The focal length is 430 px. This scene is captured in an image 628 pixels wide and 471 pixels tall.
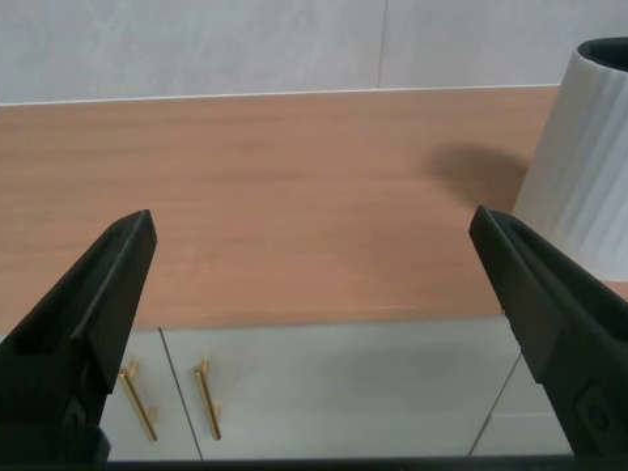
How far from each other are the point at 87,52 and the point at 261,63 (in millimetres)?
334

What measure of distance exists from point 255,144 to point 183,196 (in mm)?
178

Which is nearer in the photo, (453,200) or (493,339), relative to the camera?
(493,339)

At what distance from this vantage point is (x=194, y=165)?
0.623 meters

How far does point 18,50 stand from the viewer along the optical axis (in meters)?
0.755

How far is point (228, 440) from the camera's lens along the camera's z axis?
1.884 feet

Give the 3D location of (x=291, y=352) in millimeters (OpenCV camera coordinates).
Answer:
(-25, 121, 437)

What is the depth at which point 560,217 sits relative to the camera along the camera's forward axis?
0.432 metres

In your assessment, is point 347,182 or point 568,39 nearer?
point 347,182

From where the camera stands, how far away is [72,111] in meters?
0.783

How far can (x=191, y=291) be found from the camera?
0.416 meters

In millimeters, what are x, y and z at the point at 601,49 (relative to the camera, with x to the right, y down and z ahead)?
(271, -177, 415)

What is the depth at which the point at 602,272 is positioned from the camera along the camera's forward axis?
0.437 metres

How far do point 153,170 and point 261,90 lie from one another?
34.8 cm

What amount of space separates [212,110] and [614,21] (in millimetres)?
802

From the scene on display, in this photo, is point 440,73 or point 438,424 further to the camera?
point 440,73

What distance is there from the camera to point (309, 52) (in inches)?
32.42

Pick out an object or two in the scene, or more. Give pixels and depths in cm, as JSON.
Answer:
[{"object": "holder", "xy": [606, 157], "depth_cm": 38.2}, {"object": "counter", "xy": [259, 183], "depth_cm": 58.2}]
